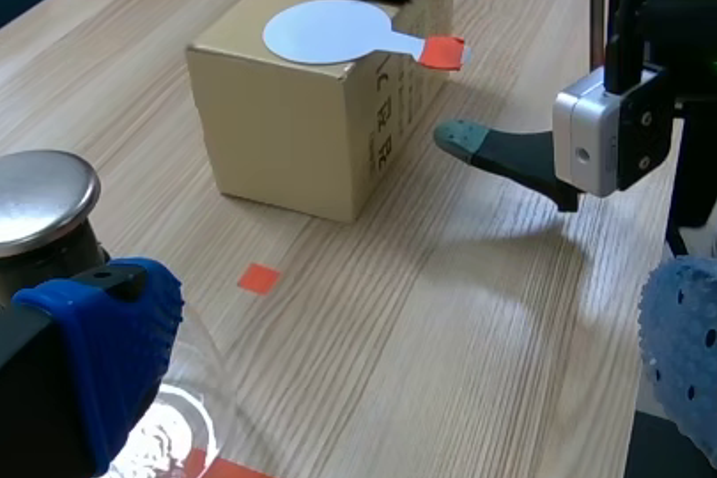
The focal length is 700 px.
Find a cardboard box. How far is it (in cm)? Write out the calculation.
Pixel: (301, 138)
Edges: (235, 6), (381, 177)
Size in pixels = √((381 - 235)² + (177 - 6)²) = 225 px
True size ≈ 12.8 cm
Depth = focal length · true size / size in pixels = 700 · 12.8 / 225 = 39.8 cm
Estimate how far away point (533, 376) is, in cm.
32.8
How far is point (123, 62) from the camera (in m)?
0.562
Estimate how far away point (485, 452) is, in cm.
30.4
